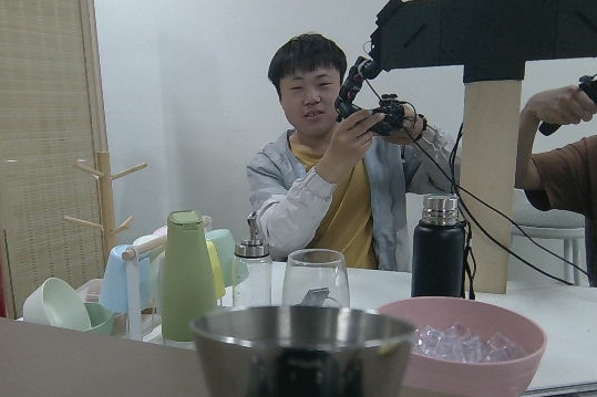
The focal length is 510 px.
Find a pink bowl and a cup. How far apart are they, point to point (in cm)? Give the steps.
Pink bowl: at (498, 382), depth ≈ 52.3 cm
Cup: at (317, 272), depth ≈ 55.2 cm
Difference in the image plane ≈ 21.1 cm
Depth difference = 55.2 - 52.3 = 2.9 cm
Distance = √(difference in the image plane² + depth difference²) = √(21.1² + 2.9²) = 21.3 cm
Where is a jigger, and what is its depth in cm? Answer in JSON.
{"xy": [305, 379], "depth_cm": 14.6}
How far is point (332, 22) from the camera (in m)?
2.254
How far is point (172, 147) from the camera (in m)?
2.640
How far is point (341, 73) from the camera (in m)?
1.269
